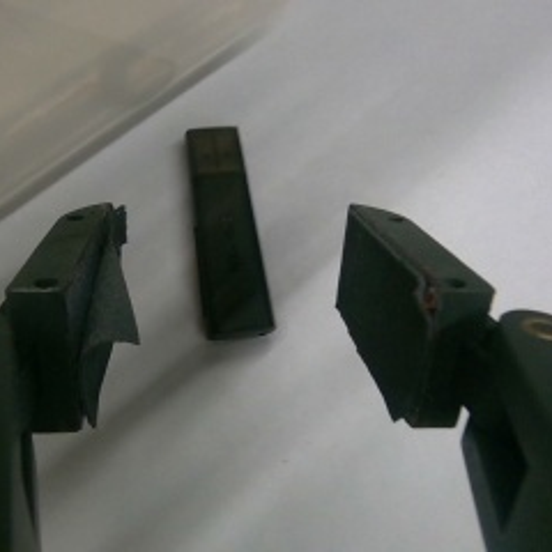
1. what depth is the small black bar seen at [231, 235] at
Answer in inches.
5.3 inches
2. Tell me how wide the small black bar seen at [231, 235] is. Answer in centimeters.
1.8 centimeters
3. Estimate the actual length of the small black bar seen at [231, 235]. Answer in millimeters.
60 millimeters
